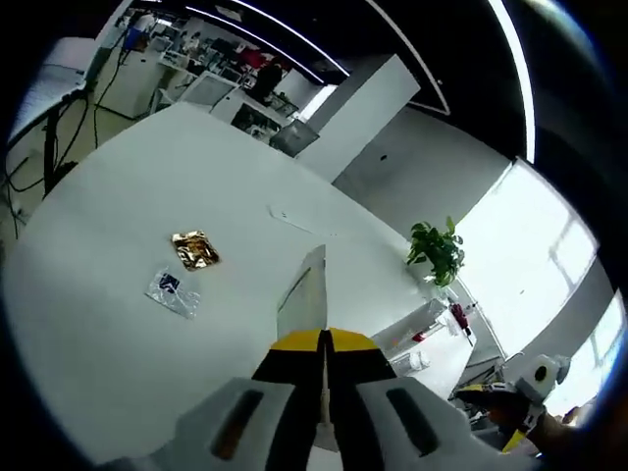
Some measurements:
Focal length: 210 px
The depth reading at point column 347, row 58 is 320 centimetres.
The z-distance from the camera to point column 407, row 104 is 320 centimetres.
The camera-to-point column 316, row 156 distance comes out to 280 centimetres.
